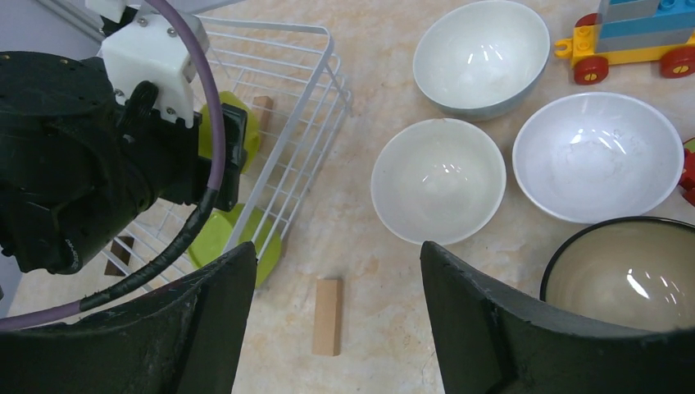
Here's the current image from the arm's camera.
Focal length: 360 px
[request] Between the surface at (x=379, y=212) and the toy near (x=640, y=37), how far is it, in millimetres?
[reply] ~262 mm
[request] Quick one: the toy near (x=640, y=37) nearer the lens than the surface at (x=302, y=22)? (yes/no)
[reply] yes
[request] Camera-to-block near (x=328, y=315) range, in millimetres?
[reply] ~363 mm
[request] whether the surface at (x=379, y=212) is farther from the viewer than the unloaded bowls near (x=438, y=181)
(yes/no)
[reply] no
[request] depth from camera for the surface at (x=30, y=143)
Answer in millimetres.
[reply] ~158 mm
